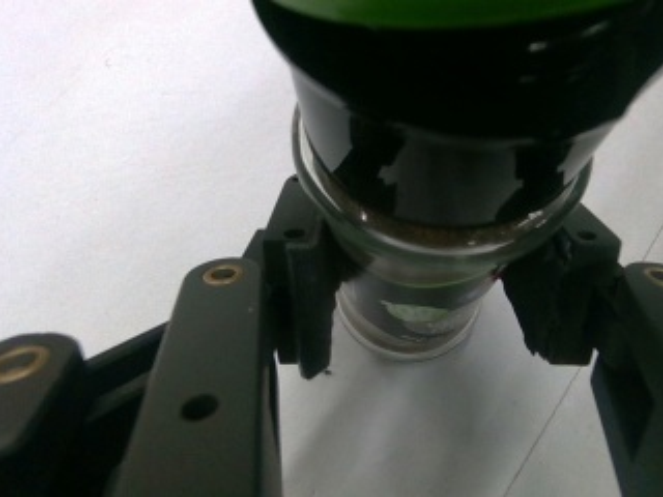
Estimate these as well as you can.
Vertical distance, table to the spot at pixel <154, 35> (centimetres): 0.0
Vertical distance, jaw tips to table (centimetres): 3.2
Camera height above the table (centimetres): 12.8
